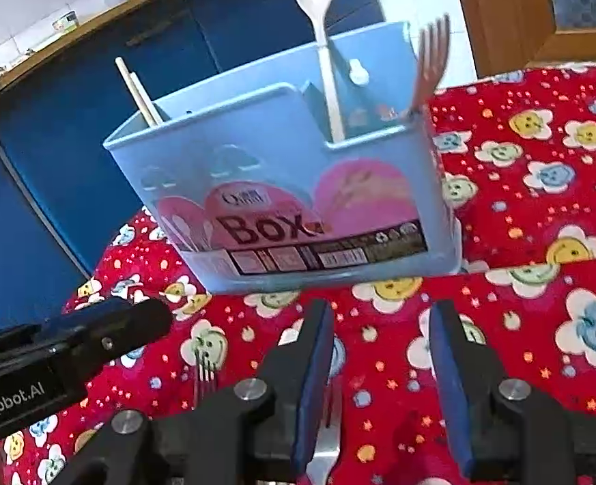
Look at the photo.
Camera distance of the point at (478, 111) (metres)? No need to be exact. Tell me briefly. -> From where the picture was taken, the point at (478, 111) is about 0.35 m away.
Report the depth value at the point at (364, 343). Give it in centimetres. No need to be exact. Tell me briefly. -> The distance from the camera to the point at (364, 343) is 22 cm.
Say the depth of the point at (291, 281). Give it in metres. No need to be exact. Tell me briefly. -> Looking through the camera, the point at (291, 281) is about 0.26 m away.
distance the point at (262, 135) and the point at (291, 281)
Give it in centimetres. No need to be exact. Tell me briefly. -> The estimated distance from the point at (291, 281) to the point at (262, 135) is 10 cm.
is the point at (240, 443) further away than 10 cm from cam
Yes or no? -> no
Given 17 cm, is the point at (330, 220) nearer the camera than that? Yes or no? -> no
